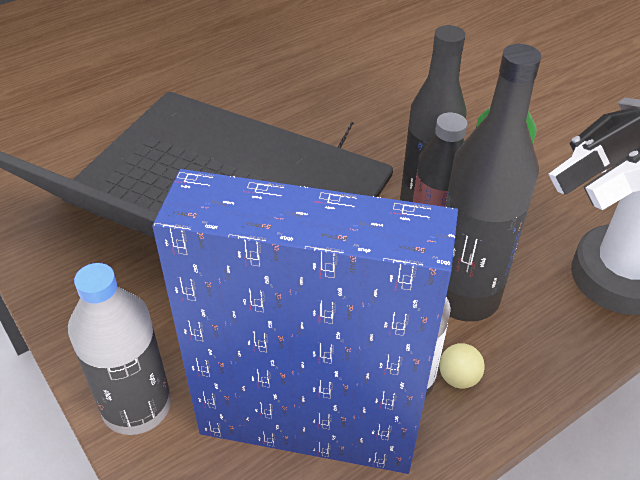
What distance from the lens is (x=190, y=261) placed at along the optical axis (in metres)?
0.514

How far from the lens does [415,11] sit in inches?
47.46

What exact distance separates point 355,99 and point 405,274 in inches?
23.95

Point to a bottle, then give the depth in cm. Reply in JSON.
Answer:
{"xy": [493, 190], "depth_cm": 65.4}

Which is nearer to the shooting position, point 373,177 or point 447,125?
point 447,125

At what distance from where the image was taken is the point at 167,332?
30.68 inches

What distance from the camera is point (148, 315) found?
63.0cm

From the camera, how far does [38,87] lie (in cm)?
106.2

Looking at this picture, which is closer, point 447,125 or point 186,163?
point 447,125

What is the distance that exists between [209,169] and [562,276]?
434 millimetres

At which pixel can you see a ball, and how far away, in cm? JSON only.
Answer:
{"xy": [461, 365], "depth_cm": 70.8}

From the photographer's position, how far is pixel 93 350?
1.980 feet

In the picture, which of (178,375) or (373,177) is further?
(373,177)

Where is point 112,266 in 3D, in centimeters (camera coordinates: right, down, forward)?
(-23.0, 2.9, 83.9)

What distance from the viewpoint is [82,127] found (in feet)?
3.291

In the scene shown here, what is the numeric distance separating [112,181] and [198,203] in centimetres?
44.2

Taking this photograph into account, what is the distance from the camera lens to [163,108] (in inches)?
39.86

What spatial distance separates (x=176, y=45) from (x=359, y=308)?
74.8cm

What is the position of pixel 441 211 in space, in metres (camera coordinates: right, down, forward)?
(0.081, -0.019, 0.504)
